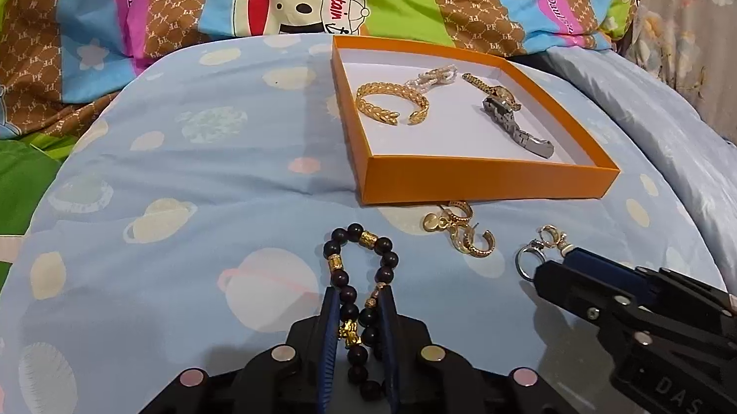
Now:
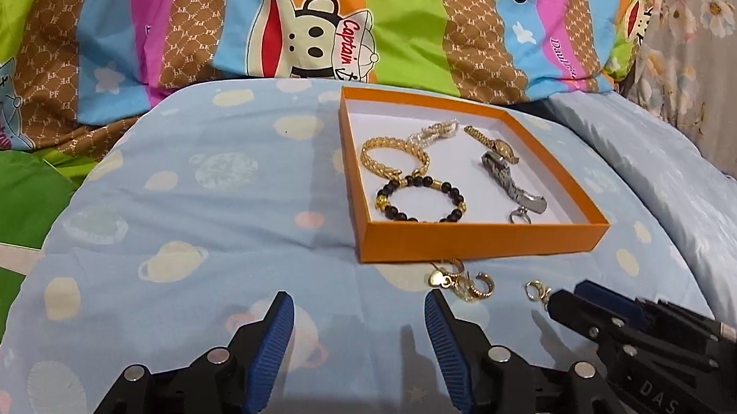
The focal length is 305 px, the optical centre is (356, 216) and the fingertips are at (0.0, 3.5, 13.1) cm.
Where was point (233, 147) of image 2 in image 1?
[221, 102]
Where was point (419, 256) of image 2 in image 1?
[425, 197]
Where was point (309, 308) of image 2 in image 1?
[307, 258]
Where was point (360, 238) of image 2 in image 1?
[360, 179]
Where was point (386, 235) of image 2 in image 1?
[390, 172]
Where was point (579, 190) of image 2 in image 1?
[585, 136]
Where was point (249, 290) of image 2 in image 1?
[242, 241]
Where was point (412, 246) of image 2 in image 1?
[418, 186]
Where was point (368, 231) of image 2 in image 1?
[370, 168]
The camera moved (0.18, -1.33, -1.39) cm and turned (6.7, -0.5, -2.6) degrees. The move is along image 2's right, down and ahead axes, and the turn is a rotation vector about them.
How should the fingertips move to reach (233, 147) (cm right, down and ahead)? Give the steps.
Match in image 1: (221, 102)
Lens distortion: too large to triangulate
Depth ≈ 24.7 cm
Right of the camera ≈ -10.8 cm
Down from the camera ≈ -6.0 cm
From the fingertips = (right, down, depth) - fingertips = (-10.8, -6.0, 24.7) - (0.0, 3.5, 13.1) = (-10.8, -9.5, 11.6) cm
Would closing now pinch that exact spot? no
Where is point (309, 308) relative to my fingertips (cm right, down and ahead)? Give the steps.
Match in image 1: (307, 258)
Lens distortion: too large to triangulate
Depth ≈ 15.1 cm
Right of the camera ≈ -2.5 cm
Down from the camera ≈ 4.7 cm
From the fingertips = (right, down, depth) - fingertips = (-2.5, 4.7, 15.1) - (0.0, 3.5, 13.1) = (-2.5, 1.2, 2.0) cm
Would closing now pinch that exact spot? no
